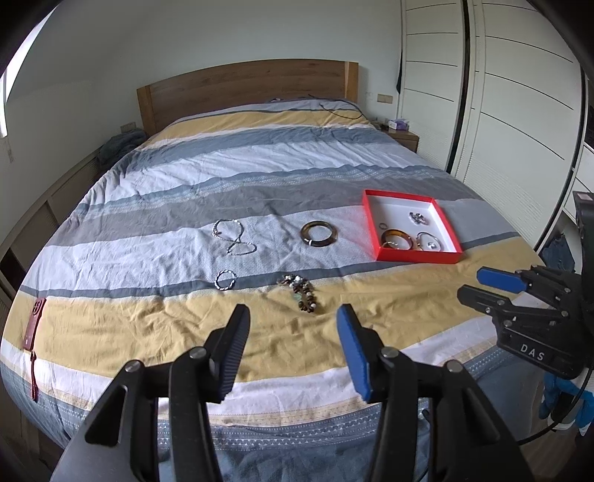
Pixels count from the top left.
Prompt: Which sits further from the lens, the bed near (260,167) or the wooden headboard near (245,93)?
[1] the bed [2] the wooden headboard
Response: 2

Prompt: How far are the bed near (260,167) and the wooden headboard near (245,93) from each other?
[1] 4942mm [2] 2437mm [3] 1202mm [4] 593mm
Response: 3

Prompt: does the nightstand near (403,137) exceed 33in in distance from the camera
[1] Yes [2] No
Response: 1

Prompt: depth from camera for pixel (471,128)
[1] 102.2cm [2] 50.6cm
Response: 1

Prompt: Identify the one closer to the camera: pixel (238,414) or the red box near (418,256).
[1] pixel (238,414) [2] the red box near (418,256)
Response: 1

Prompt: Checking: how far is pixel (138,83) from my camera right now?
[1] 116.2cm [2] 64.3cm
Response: 1

